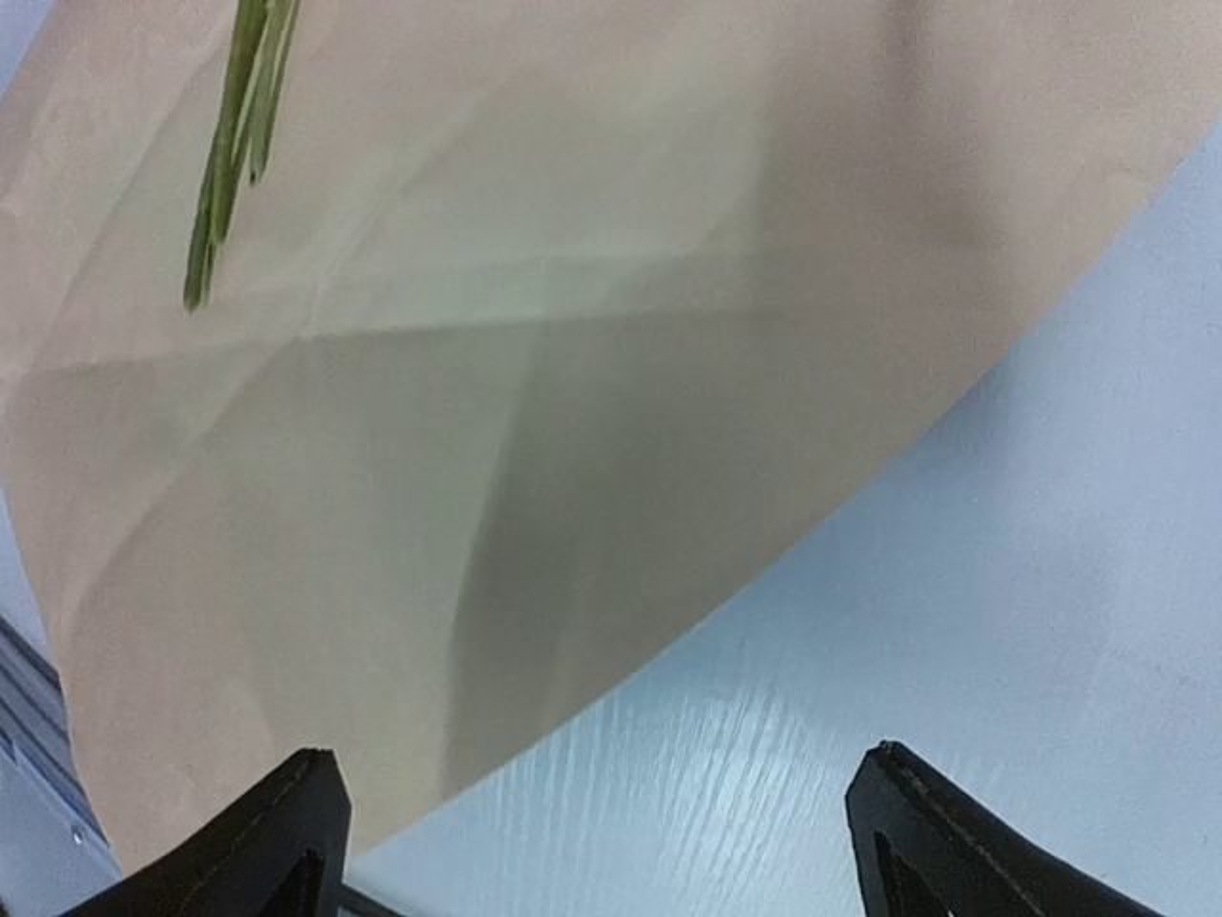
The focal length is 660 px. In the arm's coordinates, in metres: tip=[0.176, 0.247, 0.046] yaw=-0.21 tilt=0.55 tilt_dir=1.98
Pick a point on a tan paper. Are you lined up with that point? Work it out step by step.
Tan paper: pixel (596, 285)
Going straight down, the gripper lands at: (685, 680)
Error right in the image ~ -0.020 m
Error up in the image ~ 0.089 m
Image right, in the arm's axes = (cos(yaw), sin(yaw)) = (cos(-0.21), sin(-0.21)) = (0.978, -0.208)
Image up, in the arm's axes = (-sin(yaw), cos(yaw)) = (0.208, 0.978)
Move = error right * image right + error up * image up = -0.020 * (0.978, -0.208) + 0.089 * (0.208, 0.978) = (-0.001, 0.091) m
Target = tip + move = (0.176, 0.247) + (-0.001, 0.091) = (0.175, 0.338) m
Distance to move = sqrt((-0.001)**2 + 0.091**2) = 0.091 m
Lined up (within 0.02 m)? 0.091 >= 0.02, so no
